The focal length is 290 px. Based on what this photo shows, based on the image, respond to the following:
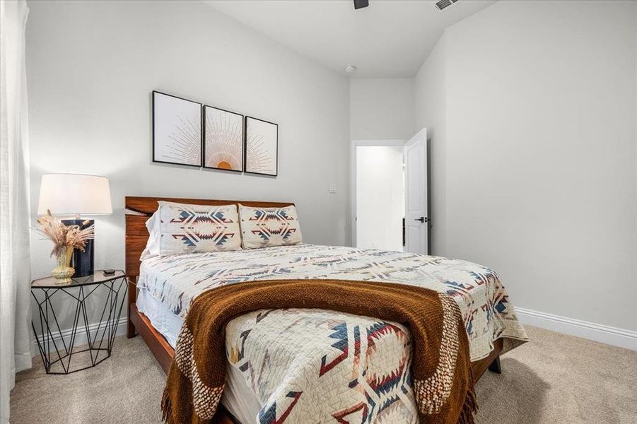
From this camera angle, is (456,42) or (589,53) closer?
(589,53)

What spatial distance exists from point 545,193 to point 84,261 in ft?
12.0

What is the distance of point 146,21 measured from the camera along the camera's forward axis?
2.42 meters

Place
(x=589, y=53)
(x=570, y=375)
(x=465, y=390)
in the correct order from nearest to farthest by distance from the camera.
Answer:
(x=465, y=390), (x=570, y=375), (x=589, y=53)

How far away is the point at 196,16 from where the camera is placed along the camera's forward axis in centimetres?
271

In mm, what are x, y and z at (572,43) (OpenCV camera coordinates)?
(2092, -1389, 2365)

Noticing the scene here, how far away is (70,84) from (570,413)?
366 cm

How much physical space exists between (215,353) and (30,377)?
170 centimetres

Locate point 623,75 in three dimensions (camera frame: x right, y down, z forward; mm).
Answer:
(2282, -1022, 2145)

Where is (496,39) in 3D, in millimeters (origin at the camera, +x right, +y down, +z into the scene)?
(1736, -1684, 2797)

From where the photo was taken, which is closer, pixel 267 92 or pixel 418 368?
pixel 418 368

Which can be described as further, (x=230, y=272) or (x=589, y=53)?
(x=589, y=53)

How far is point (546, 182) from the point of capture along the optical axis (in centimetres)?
251

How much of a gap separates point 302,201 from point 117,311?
85.2 inches

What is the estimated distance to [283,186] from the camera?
11.4 feet

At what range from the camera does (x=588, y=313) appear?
230 centimetres

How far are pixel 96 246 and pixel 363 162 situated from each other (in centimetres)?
477

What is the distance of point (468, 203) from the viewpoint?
3.04 m

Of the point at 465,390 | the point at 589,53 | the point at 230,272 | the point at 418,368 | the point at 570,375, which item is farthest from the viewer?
the point at 589,53

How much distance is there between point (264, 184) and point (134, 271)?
1522mm

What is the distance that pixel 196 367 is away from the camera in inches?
36.2

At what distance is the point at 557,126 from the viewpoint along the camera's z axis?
2443 mm

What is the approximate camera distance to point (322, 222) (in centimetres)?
391
